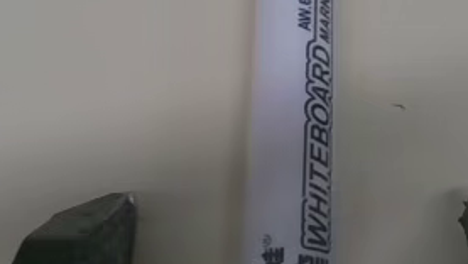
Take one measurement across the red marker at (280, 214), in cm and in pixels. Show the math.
Real size ≈ 1.3 cm
Edges: (245, 214), (331, 216)
Size in the image = sqrt((331 - 245)^2 + (216 - 214)^2) = 86 px
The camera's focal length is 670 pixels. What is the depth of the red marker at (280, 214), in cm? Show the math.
Depth = focal length * real size / size in the image = 670 * 1.3 / 86 = 10.1 cm
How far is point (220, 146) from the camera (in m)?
0.114
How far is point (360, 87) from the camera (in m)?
0.118
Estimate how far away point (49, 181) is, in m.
0.109
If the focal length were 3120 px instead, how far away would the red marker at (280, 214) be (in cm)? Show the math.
Depth = focal length * real size / size in the image = 3120 * 1.3 / 86 = 47.2 cm
